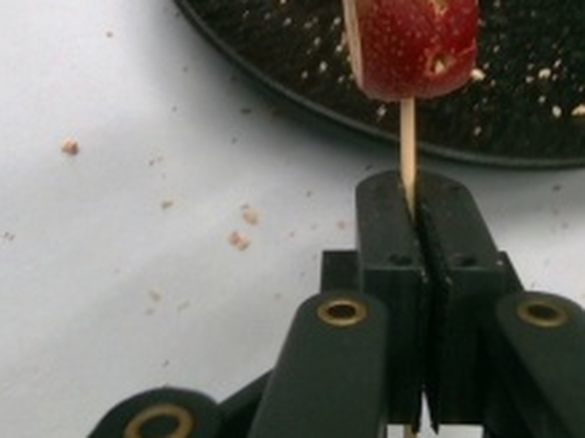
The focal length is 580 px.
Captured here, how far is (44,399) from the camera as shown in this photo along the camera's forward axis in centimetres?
13.0

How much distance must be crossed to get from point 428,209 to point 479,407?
0.091 ft

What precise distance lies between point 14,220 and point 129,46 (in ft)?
0.224

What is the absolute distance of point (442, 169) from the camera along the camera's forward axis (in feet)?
0.567

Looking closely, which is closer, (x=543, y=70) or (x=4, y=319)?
(x=4, y=319)

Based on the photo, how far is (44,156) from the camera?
16.3 cm

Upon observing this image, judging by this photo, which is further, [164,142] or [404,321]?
[164,142]

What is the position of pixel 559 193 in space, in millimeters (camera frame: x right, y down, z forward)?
(82, -8, 171)

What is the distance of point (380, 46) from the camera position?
80 mm

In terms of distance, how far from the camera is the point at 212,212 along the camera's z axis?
0.158 meters

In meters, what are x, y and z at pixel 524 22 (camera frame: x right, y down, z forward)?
(0.085, -0.072, 0.201)

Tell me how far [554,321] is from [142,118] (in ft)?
0.452

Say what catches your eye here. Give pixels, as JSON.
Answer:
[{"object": "thin wooden skewer", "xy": [407, 140]}]

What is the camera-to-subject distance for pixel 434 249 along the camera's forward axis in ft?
0.250

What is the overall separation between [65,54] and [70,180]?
0.049 metres

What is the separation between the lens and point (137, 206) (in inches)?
6.18

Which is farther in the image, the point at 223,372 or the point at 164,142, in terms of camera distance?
the point at 164,142

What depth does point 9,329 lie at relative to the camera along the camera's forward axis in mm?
138
